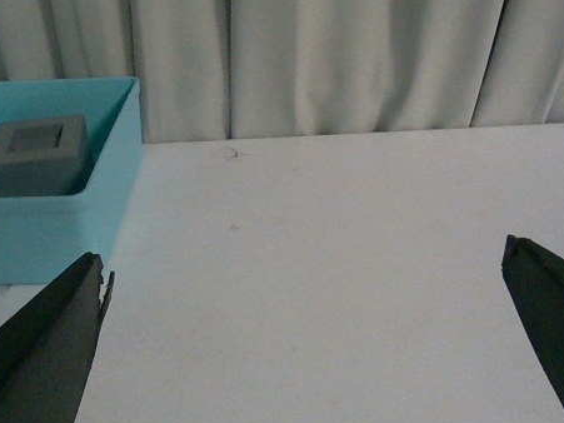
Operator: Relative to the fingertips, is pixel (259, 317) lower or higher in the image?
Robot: lower
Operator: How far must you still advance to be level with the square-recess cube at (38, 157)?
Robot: 33.7 centimeters
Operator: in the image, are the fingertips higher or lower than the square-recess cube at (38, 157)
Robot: lower
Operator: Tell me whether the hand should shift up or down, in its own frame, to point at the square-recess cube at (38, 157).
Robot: down
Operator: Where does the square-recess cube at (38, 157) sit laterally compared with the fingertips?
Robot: left by 20.9 centimeters
